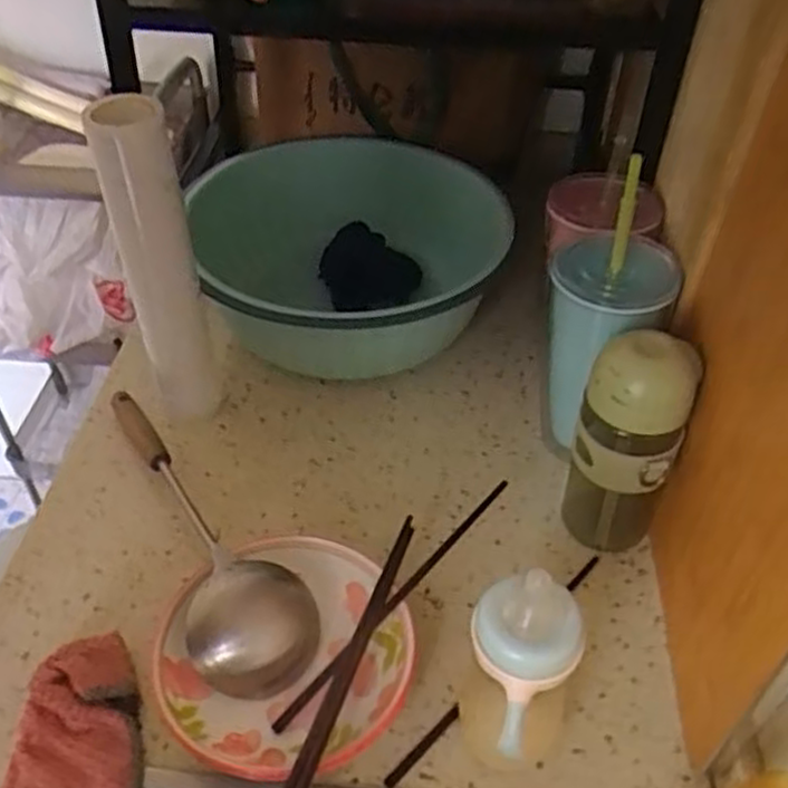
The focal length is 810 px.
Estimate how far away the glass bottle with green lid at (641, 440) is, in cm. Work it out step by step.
Opposite edges: (659, 330), (595, 549)
Real size ≈ 17.9 cm
Size in pixels = √((659 - 595)² + (549 - 330)²) = 228 px
Depth = focal length · real size / size in pixels = 810 · 17.9 / 228 = 63.6 cm
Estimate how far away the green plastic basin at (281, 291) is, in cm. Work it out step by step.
Opposite edges: (191, 241), (513, 241)
Real size ≈ 33.9 cm
Size in pixels = 513 - 191 = 322 px
Depth = focal length · real size / size in pixels = 810 · 33.9 / 322 = 85.3 cm
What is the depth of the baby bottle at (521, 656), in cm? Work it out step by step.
Opposite edges: (537, 568), (506, 768)
Real size ≈ 12.6 cm
Size in pixels = √((537 - 506)² + (768 - 568)²) = 202 px
Depth = focal length · real size / size in pixels = 810 · 12.6 / 202 = 50.5 cm
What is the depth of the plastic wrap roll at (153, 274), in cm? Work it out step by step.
Opposite edges: (117, 94), (188, 417)
Real size ≈ 28.1 cm
Size in pixels = √((188 - 117)² + (417 - 94)²) = 331 px
Depth = focal length · real size / size in pixels = 810 · 28.1 / 331 = 68.8 cm
